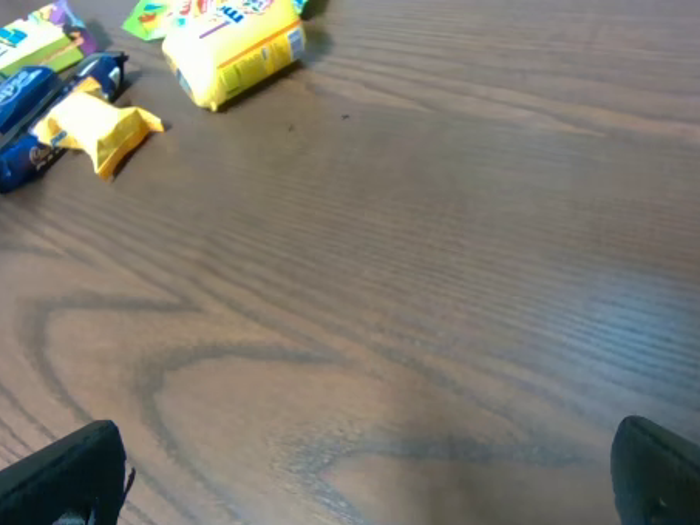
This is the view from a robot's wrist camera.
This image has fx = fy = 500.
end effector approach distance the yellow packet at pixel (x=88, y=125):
28.1 centimeters.
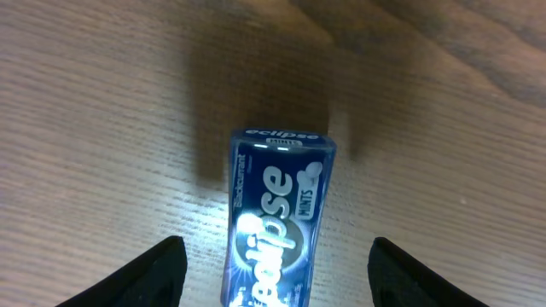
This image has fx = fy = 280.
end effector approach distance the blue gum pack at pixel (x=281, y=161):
1.7 centimeters.
